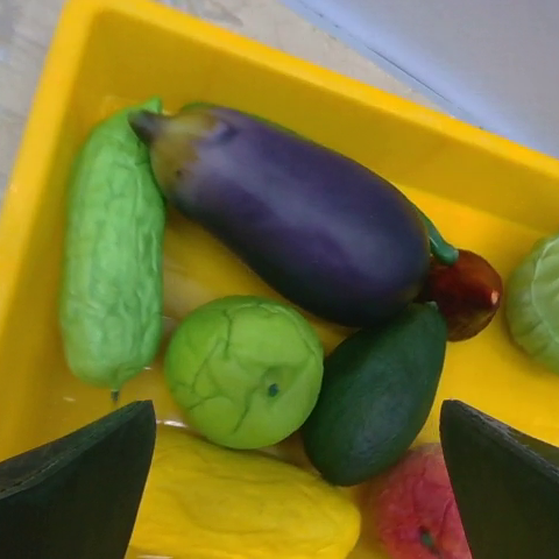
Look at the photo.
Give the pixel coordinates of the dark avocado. (377, 390)
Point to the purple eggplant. (303, 227)
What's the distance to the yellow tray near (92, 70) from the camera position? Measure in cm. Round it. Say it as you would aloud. Twenty-one centimetres.
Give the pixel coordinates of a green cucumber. (110, 280)
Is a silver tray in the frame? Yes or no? No.
